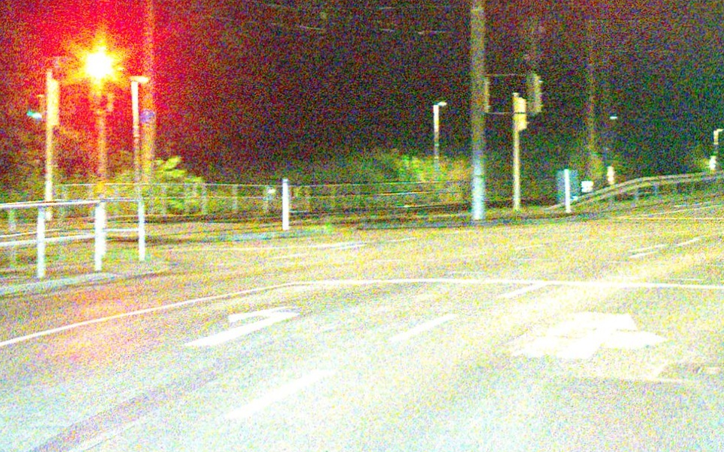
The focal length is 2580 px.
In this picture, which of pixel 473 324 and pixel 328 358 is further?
pixel 473 324

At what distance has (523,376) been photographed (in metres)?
17.7

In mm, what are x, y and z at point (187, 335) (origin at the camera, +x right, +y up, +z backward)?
(-1454, -906, -21548)

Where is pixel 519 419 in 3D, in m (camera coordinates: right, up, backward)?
(0.91, -1.11, -14.99)

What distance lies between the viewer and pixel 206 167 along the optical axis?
79230 mm

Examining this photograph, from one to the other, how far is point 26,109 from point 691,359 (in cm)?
5205

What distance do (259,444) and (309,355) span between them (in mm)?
5725

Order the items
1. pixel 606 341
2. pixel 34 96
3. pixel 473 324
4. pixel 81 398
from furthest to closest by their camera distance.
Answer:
1. pixel 34 96
2. pixel 473 324
3. pixel 606 341
4. pixel 81 398

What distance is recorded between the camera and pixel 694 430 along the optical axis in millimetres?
14632

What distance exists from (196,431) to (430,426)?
1.36 meters

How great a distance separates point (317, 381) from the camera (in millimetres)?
17208

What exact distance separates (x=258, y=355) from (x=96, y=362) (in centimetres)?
126

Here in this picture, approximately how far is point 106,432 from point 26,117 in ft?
186

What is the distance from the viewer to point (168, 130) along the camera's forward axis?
7985 centimetres

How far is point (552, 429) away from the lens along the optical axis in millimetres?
14473

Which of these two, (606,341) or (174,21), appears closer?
(606,341)

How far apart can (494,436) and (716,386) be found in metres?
3.67

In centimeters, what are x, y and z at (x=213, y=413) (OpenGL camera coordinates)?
(-87, -109, -1507)

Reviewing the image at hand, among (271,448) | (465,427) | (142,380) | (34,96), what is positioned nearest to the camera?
(271,448)

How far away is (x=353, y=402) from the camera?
15787mm

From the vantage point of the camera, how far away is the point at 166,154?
79886mm

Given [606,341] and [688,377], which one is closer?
[688,377]

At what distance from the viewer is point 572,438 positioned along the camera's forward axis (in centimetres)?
1406
